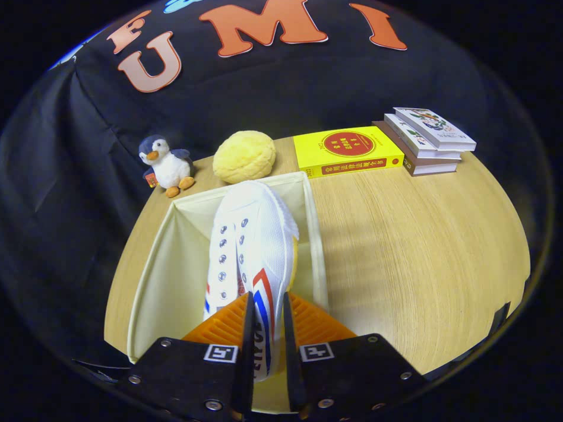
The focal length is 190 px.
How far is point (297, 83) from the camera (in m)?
0.489
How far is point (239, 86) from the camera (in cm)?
51.5
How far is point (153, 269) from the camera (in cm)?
20.9
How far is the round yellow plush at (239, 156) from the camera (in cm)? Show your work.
Real size ≈ 16.0 cm
Edges: (212, 162), (276, 149)
Size in pixels = sqrt((276 - 212)^2 + (162 - 149)^2) = 65 px
Depth = focal length * real size / size in pixels = 190 * 16.0 / 65 = 46.8 cm
